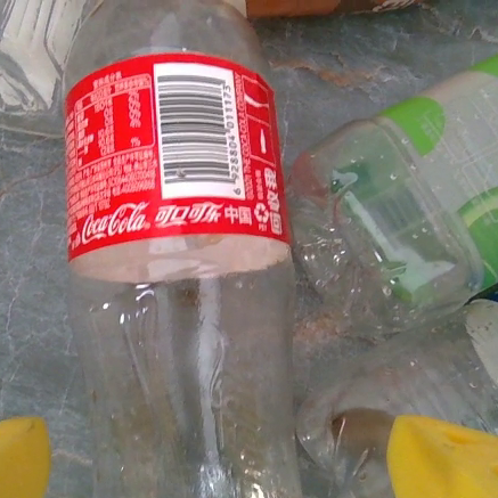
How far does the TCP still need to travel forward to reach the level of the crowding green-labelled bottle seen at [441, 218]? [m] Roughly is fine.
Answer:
0.03 metres
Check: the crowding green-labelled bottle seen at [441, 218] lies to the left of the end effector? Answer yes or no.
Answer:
No
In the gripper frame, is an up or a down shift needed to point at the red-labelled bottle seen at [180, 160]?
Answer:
Up
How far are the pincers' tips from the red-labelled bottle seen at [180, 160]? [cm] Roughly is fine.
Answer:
6 centimetres
